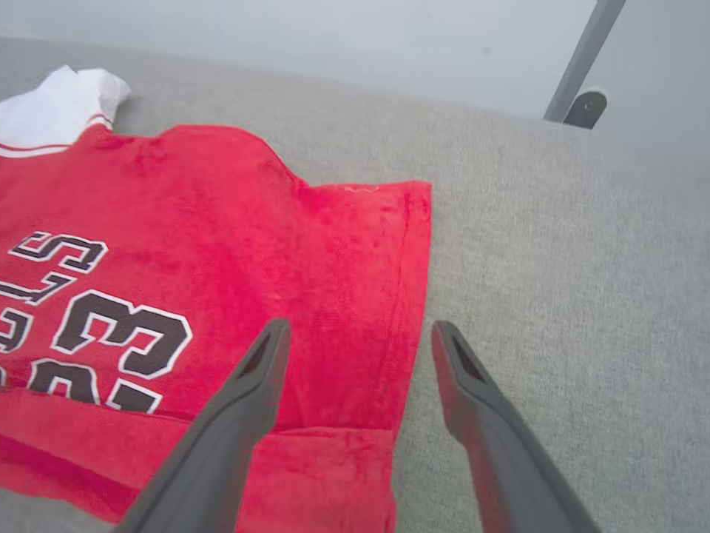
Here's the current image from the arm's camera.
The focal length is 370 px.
From this vantage point, how far off is the grey metal pole @ (581,67)? Roughly is fine.
48 cm.
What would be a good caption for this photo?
A red sports jersey lies on a grey surface below a robot gripper.
Let me know the depth of the surface at (80,137). Roughly is fine.
28 cm.
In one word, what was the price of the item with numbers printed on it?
Unknown
What depth does the camera see the garment @ (179,221) at? Roughly is fine.
25 cm.
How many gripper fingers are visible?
There are two gripper fingers visible.
